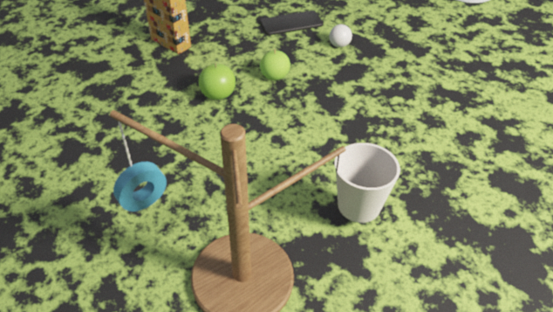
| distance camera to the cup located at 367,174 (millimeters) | 772 |
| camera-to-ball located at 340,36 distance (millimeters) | 1093 |
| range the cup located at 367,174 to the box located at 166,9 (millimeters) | 565 |
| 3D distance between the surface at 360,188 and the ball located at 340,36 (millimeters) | 509 |
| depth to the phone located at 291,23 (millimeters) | 1184 |
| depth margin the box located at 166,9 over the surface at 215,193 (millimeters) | 208 |
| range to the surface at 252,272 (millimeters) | 715 |
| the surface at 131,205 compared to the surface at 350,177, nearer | surface at 131,205 |
